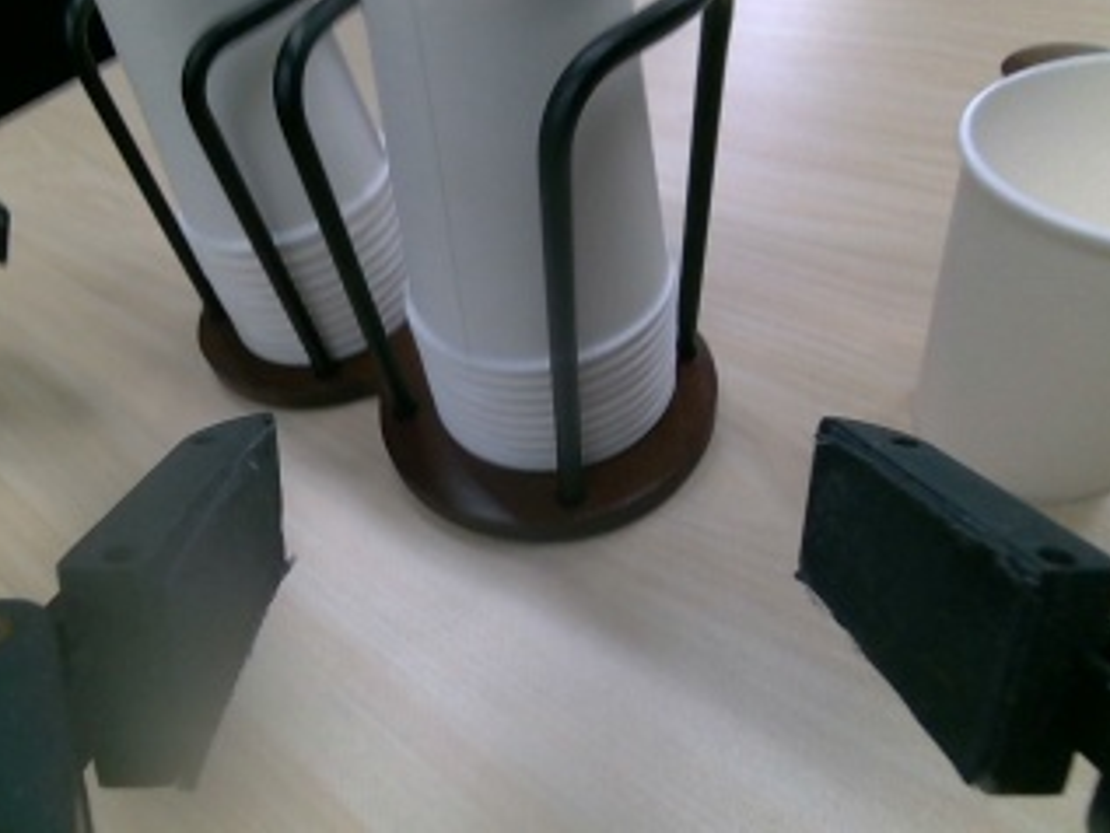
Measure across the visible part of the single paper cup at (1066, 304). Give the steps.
Actual size: about 11.0 cm
Edges: (1066, 61), (1066, 498)
Size in pixels = 498 - 61 = 437 px
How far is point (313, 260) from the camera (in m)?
0.241
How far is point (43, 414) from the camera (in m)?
0.298
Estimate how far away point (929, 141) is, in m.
0.318
